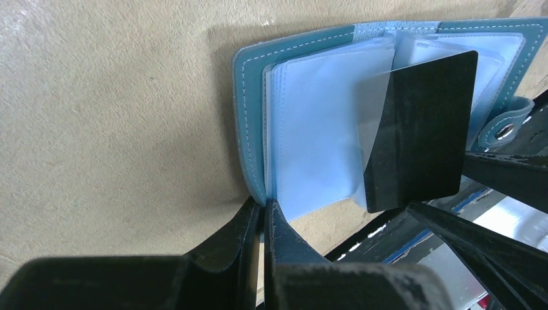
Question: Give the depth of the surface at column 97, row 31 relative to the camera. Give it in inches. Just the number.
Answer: 3.3

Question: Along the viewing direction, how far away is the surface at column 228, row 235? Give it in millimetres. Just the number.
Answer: 91

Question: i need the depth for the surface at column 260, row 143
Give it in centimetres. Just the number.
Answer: 11.8

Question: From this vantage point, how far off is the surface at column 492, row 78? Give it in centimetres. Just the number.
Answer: 13.9

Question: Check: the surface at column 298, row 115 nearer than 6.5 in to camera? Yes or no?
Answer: yes

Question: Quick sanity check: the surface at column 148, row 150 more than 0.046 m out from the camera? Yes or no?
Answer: yes

